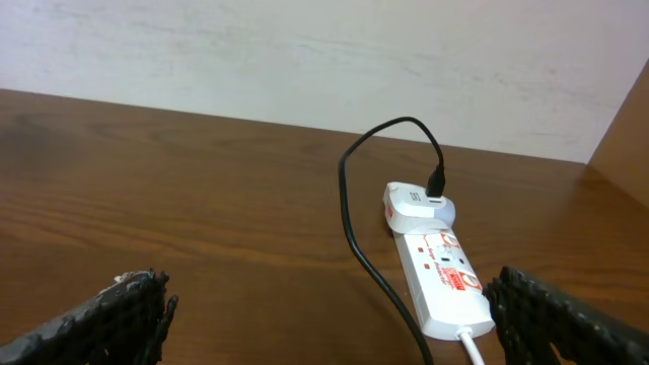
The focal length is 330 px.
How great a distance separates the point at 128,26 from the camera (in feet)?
1.74

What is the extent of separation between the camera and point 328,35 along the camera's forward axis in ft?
1.74

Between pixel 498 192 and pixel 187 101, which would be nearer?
pixel 498 192

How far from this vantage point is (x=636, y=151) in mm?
544

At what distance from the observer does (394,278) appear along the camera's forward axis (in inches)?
12.54

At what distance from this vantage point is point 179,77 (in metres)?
0.57

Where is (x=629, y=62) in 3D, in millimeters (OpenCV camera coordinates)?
(508, -195, 539)

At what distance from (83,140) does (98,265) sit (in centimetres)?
27.0

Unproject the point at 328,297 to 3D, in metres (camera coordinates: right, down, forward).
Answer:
(0.006, 0.103, 0.290)

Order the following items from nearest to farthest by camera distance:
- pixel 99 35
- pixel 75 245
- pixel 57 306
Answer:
pixel 57 306
pixel 75 245
pixel 99 35

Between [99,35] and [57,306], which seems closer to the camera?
[57,306]

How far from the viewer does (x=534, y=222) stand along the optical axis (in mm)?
441

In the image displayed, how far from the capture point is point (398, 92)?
57.6cm

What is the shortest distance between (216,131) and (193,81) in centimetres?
10.3

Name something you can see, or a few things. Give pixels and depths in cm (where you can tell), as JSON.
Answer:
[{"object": "white adapter", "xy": [419, 206], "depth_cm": 33.8}, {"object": "black cable", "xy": [346, 213]}, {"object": "strip", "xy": [441, 274], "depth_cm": 30.0}]

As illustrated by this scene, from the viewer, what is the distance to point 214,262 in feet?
1.02

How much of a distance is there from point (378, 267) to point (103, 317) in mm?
284

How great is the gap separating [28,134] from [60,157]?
0.10 metres
